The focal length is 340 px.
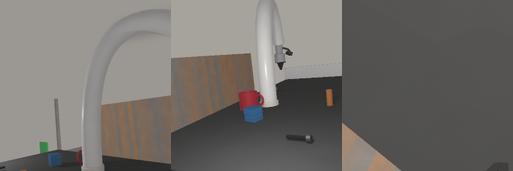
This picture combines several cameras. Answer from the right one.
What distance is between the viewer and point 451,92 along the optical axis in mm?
245

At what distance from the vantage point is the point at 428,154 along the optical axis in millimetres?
271

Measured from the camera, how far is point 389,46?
0.781 feet

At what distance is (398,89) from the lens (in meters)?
0.25

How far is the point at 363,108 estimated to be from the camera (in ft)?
0.86

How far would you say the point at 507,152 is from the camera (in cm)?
25.8

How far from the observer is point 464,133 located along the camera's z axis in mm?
257

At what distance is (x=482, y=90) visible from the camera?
0.24m
